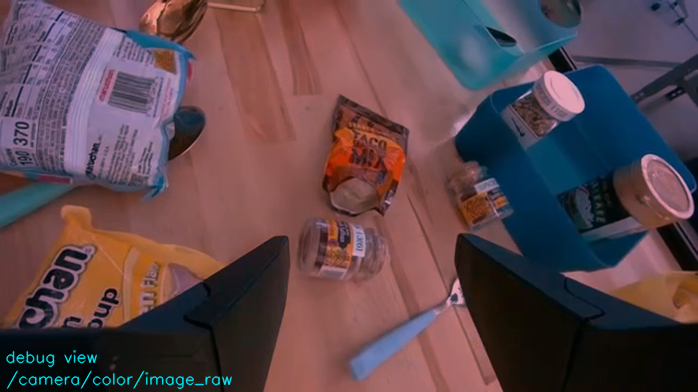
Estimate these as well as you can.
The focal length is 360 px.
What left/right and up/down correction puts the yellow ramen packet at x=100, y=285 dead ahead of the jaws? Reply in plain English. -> In the plane normal to the approach direction, the tool must move to align with the yellow ramen packet at x=100, y=285 by 0.133 m left and 0.048 m down.
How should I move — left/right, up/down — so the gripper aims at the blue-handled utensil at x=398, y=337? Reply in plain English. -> The horizontal and vertical correction to target the blue-handled utensil at x=398, y=337 is 0.026 m right and 0.134 m down.
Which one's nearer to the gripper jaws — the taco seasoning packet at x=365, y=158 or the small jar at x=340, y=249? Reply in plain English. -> When the taco seasoning packet at x=365, y=158 and the small jar at x=340, y=249 are compared by distance to the fingertips, the closer is the small jar.
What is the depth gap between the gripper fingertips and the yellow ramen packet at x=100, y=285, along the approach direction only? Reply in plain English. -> The gripper's remaining advance to be level with the yellow ramen packet at x=100, y=285 is 0.050 m.
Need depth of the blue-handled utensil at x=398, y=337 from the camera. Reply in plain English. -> Along the camera's viewing axis, the blue-handled utensil at x=398, y=337 is 0.257 m out.
